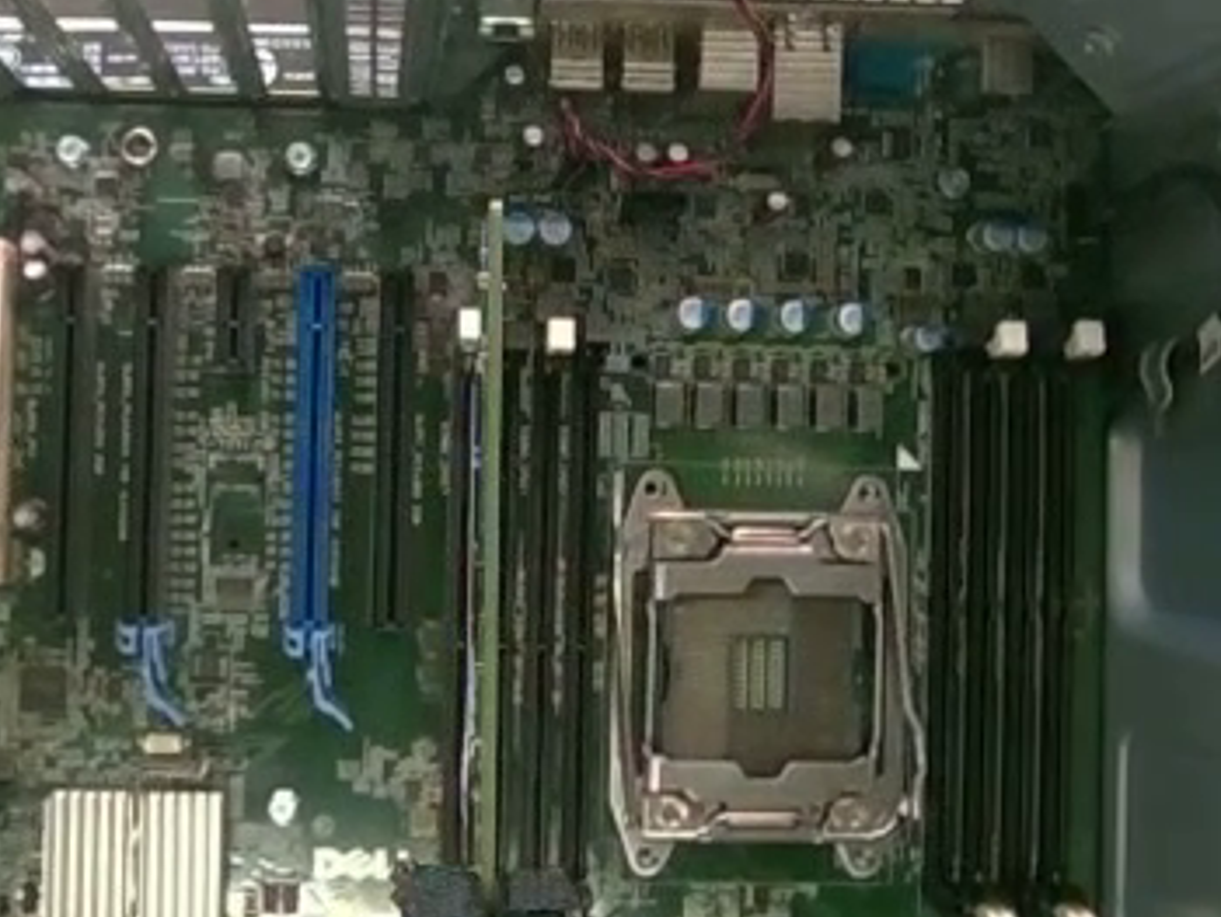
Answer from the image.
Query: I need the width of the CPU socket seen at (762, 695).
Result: 7.7 cm
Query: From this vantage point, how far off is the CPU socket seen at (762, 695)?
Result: 35.3 cm
